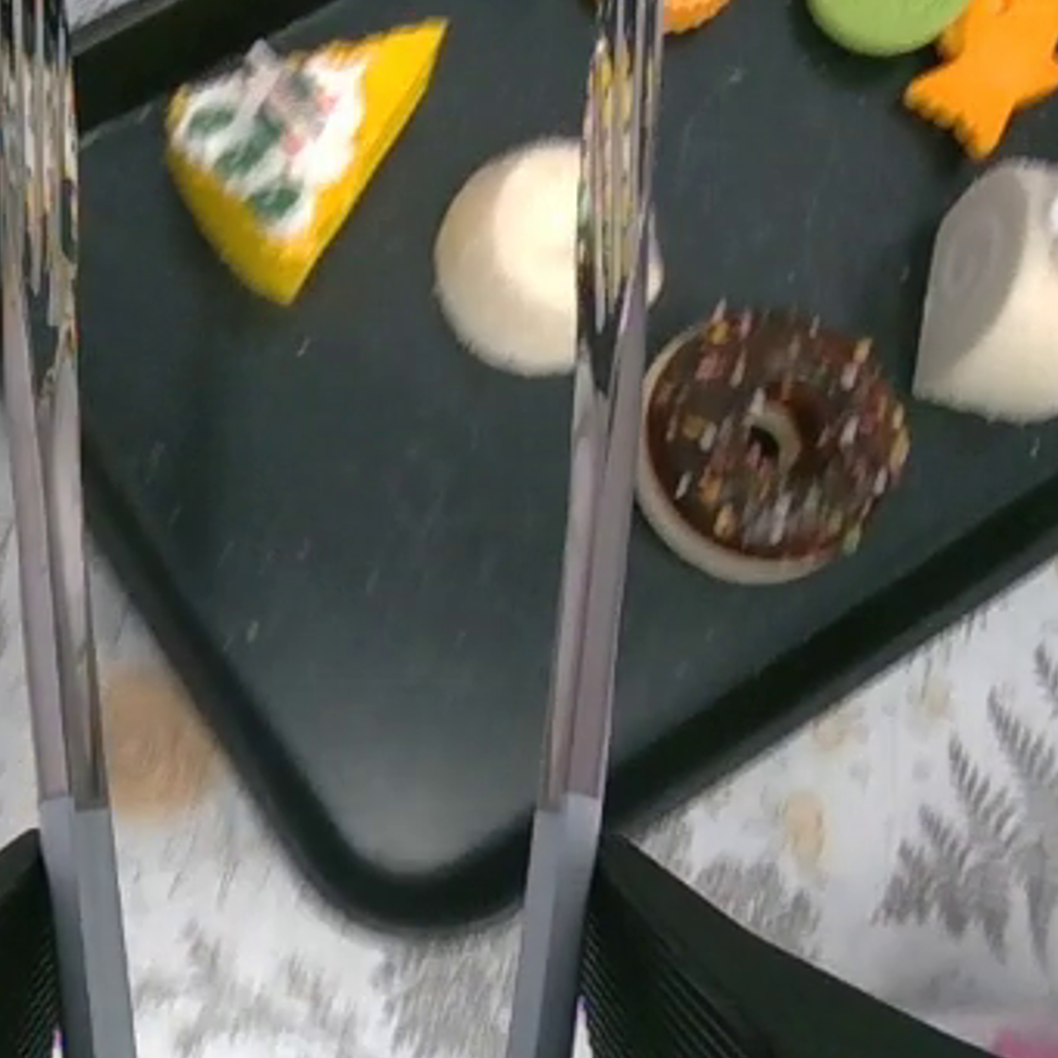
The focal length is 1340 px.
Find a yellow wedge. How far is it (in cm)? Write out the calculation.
Pixel: (299, 150)
Endpoints: (219, 76), (373, 174)
Apparent span = √((373 − 219)² + (174 − 76)²) = 183 px
Actual span ≈ 4.3 cm
Distance = focal length × actual span ÷ apparent span = 1340 × 4.3 ÷ 183 = 31.5 cm
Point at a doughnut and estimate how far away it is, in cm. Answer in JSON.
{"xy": [771, 439], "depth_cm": 35.2}
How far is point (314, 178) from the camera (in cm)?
31.4
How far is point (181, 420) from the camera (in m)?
0.34
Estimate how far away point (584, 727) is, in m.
0.13
